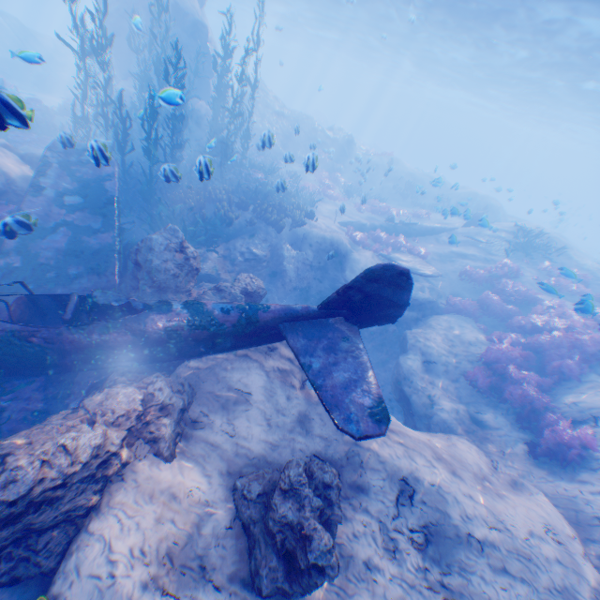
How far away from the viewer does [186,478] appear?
449 centimetres

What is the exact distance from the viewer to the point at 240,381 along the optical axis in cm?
612

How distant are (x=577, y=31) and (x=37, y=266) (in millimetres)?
27274

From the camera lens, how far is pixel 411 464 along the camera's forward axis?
548 cm

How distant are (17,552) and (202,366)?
3536 millimetres

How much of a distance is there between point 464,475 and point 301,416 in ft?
10.9

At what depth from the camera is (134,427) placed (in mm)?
4633

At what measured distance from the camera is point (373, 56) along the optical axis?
139ft

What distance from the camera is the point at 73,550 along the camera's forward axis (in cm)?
364

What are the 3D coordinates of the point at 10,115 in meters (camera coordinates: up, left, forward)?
(2.36, 3.71, 3.85)

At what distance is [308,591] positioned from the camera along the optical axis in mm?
3648

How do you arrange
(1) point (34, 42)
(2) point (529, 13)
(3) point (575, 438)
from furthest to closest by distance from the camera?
1. (1) point (34, 42)
2. (2) point (529, 13)
3. (3) point (575, 438)

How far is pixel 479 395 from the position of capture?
1034 cm

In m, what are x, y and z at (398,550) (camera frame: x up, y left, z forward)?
(-3.99, -1.57, 4.77)

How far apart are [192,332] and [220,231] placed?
7.72 metres

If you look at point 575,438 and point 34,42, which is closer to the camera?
point 575,438

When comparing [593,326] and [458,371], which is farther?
[593,326]

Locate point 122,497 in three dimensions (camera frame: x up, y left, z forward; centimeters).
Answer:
(-265, 238, 403)

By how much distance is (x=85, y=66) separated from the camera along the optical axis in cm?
1120

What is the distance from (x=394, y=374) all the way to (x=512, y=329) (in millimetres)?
5599

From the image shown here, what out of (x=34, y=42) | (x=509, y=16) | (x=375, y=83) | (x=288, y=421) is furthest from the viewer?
(x=375, y=83)

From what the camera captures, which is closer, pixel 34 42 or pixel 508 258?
pixel 508 258

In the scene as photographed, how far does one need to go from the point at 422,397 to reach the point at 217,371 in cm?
716
